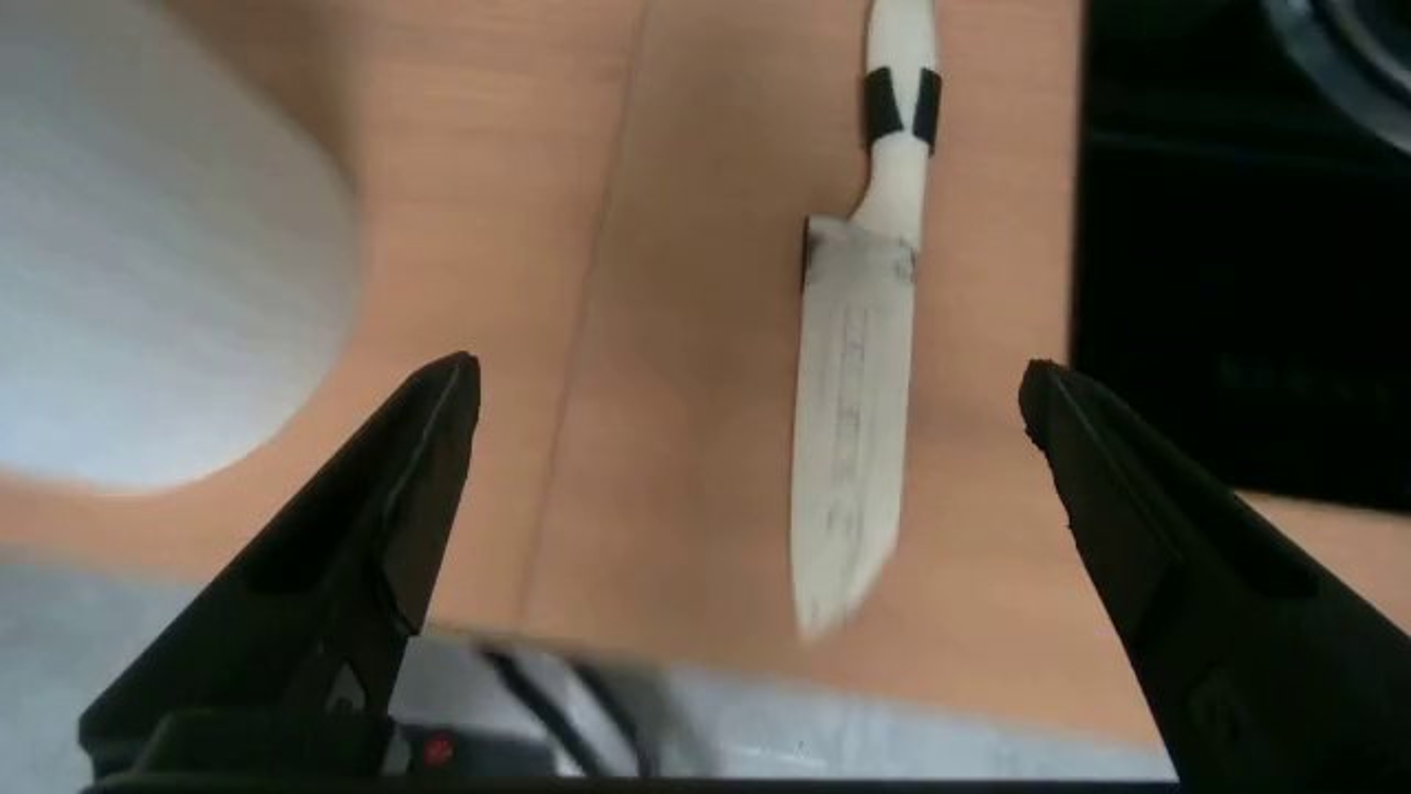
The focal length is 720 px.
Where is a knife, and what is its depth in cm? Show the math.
Pixel: (860, 252)
Edges: (803, 313), (911, 323)
Size in the image = sqrt((911 - 803)^2 + (323 - 313)^2) = 108 px
True size: about 4.5 cm
Depth = focal length * true size / size in the image = 720 * 4.5 / 108 = 30.0 cm
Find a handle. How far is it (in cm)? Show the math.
Pixel: (905, 78)
Edges: (865, 119), (935, 125)
Size in the image = sqrt((935 - 865)^2 + (125 - 119)^2) = 70 px
True size: about 3.2 cm
Depth = focal length * true size / size in the image = 720 * 3.2 / 70 = 32.9 cm
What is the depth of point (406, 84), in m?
0.351
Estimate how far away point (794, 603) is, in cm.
29.0
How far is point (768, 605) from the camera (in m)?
0.291
